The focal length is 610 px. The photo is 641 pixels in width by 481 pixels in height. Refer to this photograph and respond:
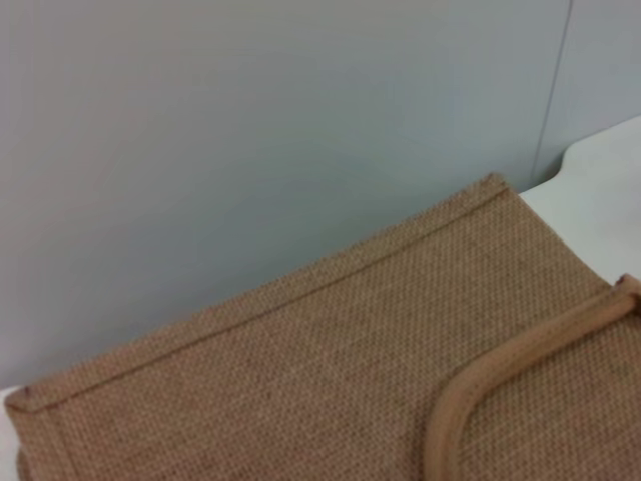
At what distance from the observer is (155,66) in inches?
10.08

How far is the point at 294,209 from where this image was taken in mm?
342

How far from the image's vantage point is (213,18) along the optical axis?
0.259m

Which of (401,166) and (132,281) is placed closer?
(132,281)

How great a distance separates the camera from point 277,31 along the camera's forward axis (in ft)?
0.917

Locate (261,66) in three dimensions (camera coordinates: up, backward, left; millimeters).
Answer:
(82, -284, 24)

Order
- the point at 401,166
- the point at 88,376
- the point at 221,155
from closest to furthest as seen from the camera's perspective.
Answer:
the point at 88,376
the point at 221,155
the point at 401,166

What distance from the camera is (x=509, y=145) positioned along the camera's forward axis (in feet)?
1.393

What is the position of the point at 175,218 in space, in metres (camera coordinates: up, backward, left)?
(0.012, -0.302, 0.068)

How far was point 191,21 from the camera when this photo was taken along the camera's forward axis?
0.835 ft

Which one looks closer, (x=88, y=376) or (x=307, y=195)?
(x=88, y=376)

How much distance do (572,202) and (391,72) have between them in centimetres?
16.8

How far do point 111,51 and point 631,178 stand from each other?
0.359 metres

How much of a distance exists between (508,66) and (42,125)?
274 mm

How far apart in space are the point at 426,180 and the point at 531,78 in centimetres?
9.7

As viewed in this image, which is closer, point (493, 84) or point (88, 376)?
point (88, 376)

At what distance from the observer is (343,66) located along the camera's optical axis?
31.0 centimetres

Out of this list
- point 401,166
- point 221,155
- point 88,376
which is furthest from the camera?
point 401,166

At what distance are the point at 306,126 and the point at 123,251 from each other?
0.365 ft

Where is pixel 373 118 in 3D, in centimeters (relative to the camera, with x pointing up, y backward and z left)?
(6.9, -34.0, -3.3)

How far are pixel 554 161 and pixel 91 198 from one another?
34.4cm

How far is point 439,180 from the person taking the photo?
1.314 feet

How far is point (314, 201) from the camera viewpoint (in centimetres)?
34.7
